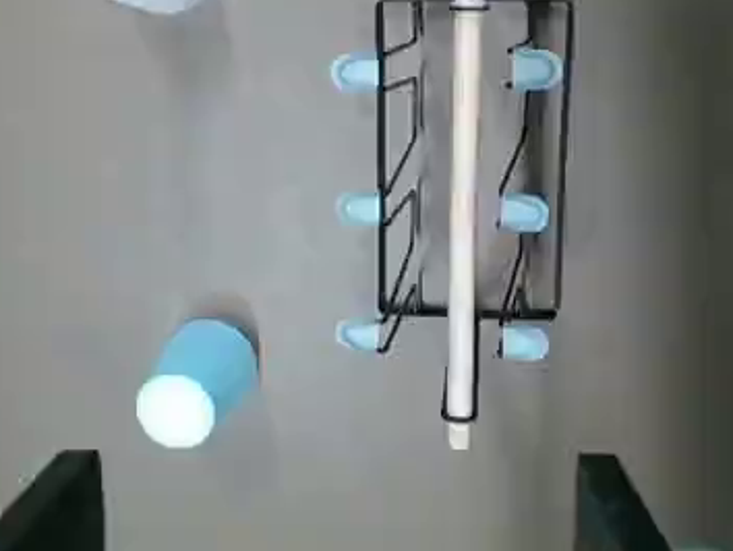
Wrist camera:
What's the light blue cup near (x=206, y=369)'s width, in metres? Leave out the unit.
0.064

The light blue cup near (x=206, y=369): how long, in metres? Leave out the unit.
0.101

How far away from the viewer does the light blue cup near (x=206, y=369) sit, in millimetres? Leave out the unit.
562

